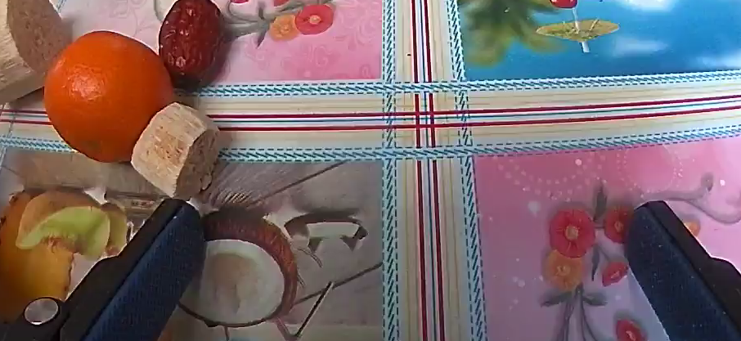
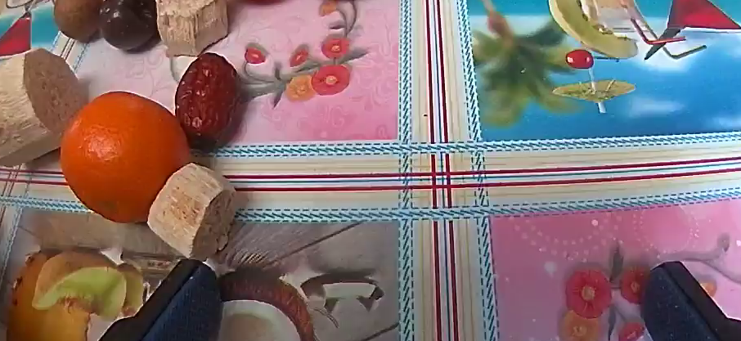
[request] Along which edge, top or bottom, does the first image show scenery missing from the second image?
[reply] Bottom.
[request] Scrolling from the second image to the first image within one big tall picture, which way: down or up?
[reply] Down.
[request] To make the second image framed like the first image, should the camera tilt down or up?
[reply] Down.
